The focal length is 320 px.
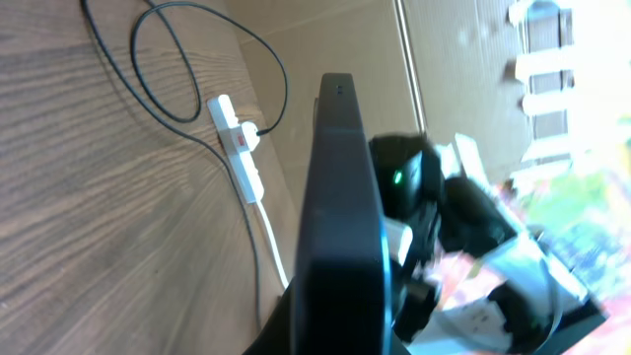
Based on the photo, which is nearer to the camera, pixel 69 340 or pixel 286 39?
pixel 69 340

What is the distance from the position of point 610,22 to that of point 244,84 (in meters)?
0.960

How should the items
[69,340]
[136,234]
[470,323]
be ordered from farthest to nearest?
[470,323] → [136,234] → [69,340]

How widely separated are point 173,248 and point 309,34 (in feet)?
2.338

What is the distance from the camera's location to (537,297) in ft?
1.310

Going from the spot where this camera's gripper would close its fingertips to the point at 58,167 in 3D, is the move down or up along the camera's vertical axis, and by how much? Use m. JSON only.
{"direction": "up", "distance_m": 0.042}

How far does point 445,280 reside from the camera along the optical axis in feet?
3.636

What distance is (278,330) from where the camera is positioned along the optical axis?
0.062 metres

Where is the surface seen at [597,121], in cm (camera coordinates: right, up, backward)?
(79.8, 16.0, -89.9)

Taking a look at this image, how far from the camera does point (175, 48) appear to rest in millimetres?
494

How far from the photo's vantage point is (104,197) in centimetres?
28.1

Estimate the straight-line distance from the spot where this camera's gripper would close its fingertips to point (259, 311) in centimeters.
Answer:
49.8

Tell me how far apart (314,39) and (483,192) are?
69.3 centimetres

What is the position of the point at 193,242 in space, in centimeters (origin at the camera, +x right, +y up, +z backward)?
(-15.5, -8.1, -40.4)

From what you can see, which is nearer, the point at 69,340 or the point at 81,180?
the point at 69,340

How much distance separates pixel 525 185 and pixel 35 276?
1.126 meters

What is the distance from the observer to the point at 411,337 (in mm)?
283

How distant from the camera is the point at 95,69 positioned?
1.026ft

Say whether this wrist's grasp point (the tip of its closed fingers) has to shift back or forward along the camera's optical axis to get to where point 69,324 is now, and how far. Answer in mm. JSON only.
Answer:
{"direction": "forward", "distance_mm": 127}

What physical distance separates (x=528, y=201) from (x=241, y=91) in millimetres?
917

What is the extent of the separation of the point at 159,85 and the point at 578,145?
109.2 cm

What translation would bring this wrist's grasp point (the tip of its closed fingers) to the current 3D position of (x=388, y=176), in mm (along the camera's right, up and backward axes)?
(65, 36, -188)

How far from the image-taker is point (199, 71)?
565mm

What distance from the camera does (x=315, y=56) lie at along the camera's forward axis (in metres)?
0.889

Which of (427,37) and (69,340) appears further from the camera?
(427,37)

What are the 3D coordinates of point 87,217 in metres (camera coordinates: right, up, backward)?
(-0.187, -0.032, -0.259)

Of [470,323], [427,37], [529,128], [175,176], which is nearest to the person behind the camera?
[175,176]
